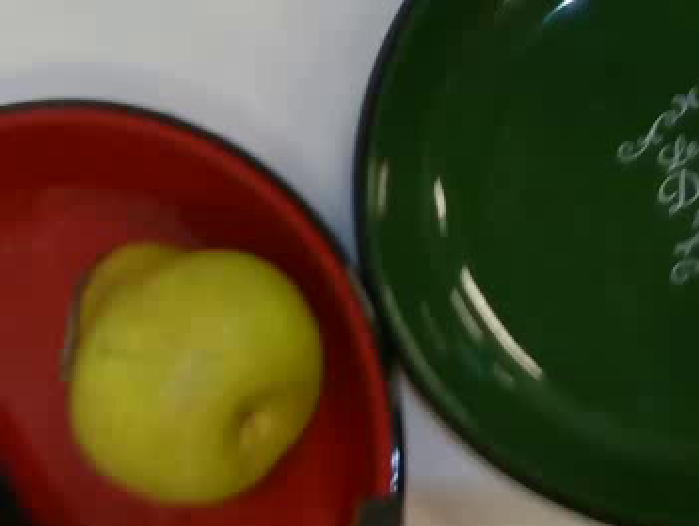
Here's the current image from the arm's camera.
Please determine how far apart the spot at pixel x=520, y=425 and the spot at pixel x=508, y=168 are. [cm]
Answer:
About 8.8 centimeters
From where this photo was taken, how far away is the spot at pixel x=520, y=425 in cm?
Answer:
About 37.1 centimeters
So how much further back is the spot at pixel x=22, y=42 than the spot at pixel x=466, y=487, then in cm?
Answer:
About 7.5 centimeters
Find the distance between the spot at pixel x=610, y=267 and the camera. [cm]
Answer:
About 38.9 centimeters
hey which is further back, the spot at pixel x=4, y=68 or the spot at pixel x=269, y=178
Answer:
The spot at pixel x=4, y=68
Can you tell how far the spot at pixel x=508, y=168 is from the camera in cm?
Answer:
About 40.3 centimeters
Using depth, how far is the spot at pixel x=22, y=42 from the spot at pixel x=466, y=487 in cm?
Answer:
About 23.3 centimeters
